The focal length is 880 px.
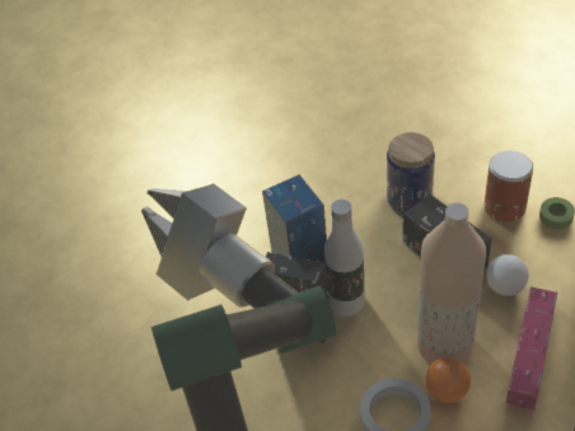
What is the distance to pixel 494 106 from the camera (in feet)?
5.669

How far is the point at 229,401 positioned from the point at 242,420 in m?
0.034

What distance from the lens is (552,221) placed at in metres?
1.495

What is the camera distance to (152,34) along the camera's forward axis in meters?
1.980

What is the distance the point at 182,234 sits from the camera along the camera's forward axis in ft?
3.505

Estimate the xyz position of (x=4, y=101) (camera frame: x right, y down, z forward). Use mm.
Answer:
(-594, -240, 1867)

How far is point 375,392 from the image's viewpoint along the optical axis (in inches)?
50.95

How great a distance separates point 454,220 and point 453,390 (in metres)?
0.280

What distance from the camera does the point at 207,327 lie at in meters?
0.777

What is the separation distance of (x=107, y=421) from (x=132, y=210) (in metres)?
0.436

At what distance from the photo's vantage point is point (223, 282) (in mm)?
1039

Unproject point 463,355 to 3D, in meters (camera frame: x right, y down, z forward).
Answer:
(0.269, 0.213, 1.325)

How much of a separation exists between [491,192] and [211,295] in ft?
1.662

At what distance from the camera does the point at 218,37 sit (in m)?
1.953

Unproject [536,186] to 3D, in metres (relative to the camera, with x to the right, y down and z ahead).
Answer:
(0.449, -0.053, 1.576)

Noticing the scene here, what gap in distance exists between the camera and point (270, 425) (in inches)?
51.17
